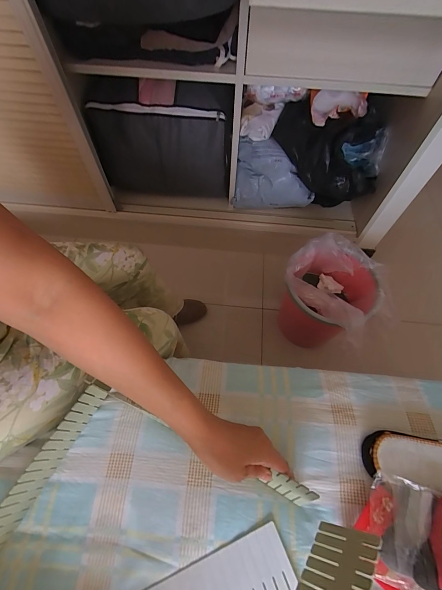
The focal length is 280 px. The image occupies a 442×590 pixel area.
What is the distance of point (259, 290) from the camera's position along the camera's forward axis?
139.1 cm

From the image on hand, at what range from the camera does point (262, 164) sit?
964 mm

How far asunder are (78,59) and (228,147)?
1.449 ft

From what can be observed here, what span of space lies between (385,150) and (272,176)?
361 mm

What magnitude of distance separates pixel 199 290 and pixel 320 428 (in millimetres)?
1084

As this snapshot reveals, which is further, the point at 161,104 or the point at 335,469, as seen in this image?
the point at 161,104

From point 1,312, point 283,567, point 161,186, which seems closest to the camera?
point 1,312

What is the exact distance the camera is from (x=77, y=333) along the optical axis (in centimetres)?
25.3

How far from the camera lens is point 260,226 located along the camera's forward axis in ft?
3.411

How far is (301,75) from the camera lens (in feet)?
2.407

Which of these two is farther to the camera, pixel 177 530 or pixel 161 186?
pixel 161 186

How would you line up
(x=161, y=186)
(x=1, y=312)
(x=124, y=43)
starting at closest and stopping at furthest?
(x=1, y=312) → (x=124, y=43) → (x=161, y=186)

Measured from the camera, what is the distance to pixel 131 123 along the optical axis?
2.846ft

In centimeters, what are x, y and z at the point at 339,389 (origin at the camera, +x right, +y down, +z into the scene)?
(18.7, 14.9, 43.9)

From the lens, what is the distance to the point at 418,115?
768 millimetres

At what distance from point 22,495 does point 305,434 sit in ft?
1.205

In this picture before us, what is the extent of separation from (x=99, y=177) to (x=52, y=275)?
2.636ft

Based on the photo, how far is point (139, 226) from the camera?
3.579ft

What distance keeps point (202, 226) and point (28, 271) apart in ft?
2.798

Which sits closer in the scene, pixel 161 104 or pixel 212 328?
pixel 161 104

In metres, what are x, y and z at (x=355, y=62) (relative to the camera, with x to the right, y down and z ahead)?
(0.299, -0.517, 0.621)

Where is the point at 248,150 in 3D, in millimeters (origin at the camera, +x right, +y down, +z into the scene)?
(97, -502, 973)

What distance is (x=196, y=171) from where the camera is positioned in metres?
0.990
